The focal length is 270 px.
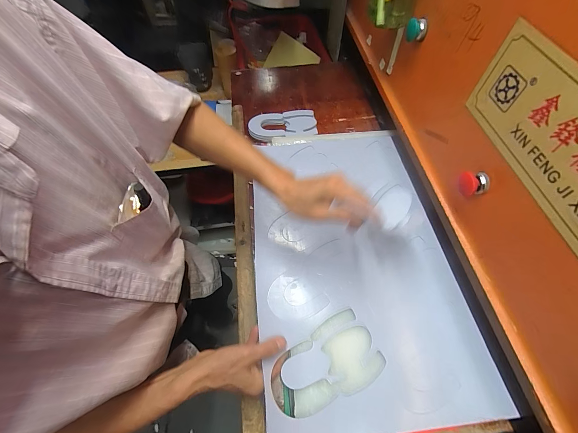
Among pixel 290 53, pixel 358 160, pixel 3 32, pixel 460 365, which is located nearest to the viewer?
pixel 3 32

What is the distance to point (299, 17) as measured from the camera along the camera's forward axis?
1.21m

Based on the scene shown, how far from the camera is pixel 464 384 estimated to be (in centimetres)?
40.7

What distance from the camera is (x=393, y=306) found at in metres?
0.47

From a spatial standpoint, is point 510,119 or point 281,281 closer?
point 510,119

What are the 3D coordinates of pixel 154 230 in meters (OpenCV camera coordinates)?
(-0.168, 0.017, 0.341)

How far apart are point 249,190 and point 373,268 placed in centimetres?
33.6

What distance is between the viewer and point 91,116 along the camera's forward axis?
25.6cm

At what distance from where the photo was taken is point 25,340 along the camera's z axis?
209 millimetres

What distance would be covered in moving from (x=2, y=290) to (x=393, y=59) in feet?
2.44

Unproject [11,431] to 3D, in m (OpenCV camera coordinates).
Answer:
(-0.212, 0.164, 0.210)

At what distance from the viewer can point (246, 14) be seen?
1.18m

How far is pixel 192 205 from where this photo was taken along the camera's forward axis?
4.729 ft

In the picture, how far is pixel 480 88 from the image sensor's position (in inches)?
15.50

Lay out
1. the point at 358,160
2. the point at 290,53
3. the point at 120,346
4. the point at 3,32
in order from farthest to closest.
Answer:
the point at 290,53 → the point at 358,160 → the point at 120,346 → the point at 3,32

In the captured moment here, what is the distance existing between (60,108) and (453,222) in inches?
21.47

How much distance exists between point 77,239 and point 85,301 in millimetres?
60

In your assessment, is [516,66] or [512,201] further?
[512,201]

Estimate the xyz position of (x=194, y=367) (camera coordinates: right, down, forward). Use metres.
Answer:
(-0.123, 0.196, 0.354)

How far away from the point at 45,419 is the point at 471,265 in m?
0.55

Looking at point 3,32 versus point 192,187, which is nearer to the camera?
point 3,32

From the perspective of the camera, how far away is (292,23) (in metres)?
1.21

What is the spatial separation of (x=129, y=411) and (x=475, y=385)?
0.48 metres
